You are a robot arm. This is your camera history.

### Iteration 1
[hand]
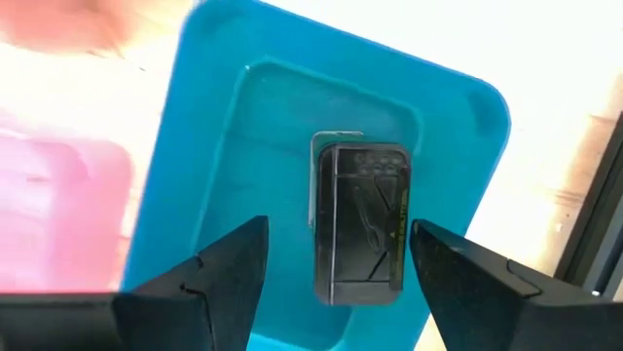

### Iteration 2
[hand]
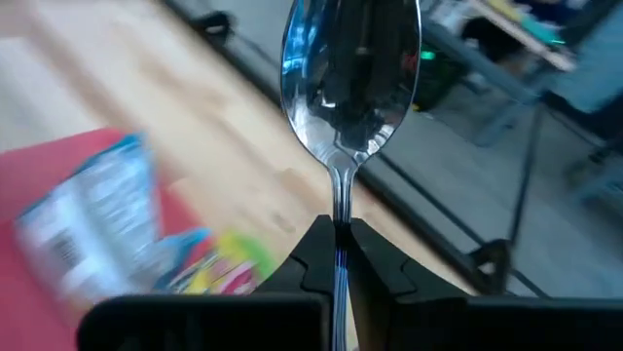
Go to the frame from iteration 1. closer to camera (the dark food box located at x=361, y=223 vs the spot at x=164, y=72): the dark food box located at x=361, y=223
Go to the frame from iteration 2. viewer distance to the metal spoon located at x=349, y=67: 9.1 cm
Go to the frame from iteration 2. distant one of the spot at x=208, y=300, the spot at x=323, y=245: the spot at x=323, y=245
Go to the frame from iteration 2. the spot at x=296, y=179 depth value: 42.1 cm
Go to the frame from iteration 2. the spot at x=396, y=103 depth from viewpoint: 9.3 cm
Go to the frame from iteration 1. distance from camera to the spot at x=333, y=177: 10.4 cm
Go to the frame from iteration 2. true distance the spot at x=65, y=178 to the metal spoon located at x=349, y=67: 28.1 cm
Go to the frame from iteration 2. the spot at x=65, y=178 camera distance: 26.5 cm
